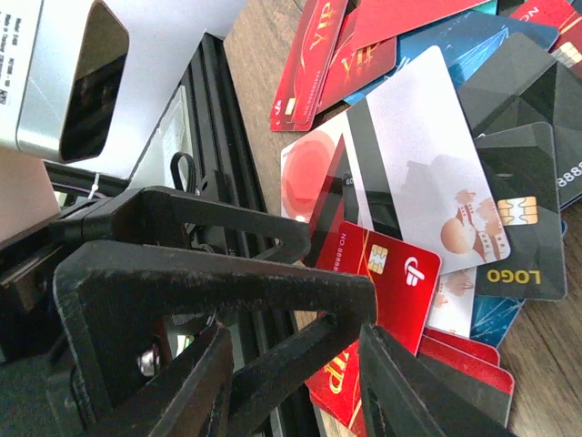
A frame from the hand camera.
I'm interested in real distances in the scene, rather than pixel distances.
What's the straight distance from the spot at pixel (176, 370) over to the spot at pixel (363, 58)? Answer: About 6.7 in.
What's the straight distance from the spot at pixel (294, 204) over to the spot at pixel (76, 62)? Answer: About 5.6 in.
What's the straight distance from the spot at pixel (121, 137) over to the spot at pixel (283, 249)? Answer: About 16.8 in.
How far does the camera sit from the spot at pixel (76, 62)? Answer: About 3.3 in.
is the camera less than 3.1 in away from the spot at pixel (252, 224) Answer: No.
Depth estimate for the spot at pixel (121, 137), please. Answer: About 19.7 in.
